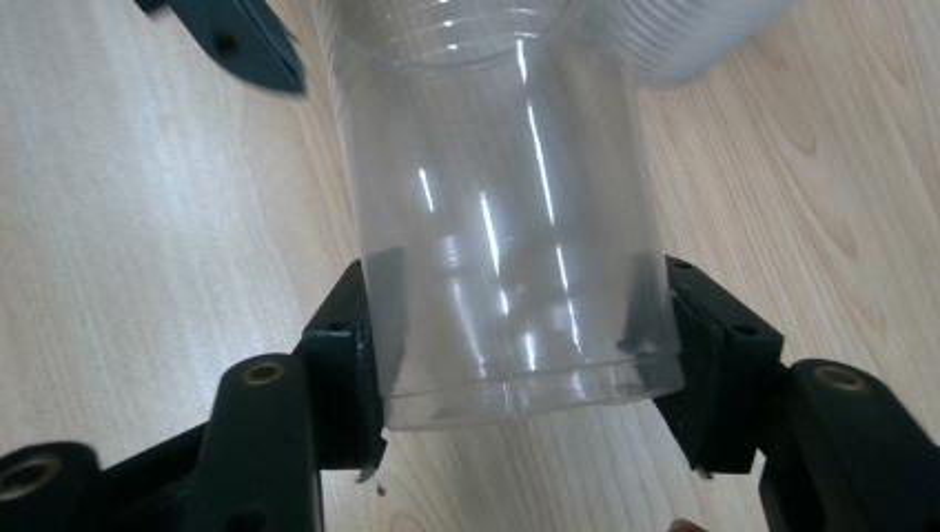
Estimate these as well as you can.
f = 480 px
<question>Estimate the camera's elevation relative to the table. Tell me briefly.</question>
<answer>It's 7.3 in up.</answer>
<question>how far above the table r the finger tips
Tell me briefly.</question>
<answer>The tips are 3.0 in up.</answer>
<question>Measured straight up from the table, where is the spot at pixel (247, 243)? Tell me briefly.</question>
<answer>Its height is 0.0 in.</answer>
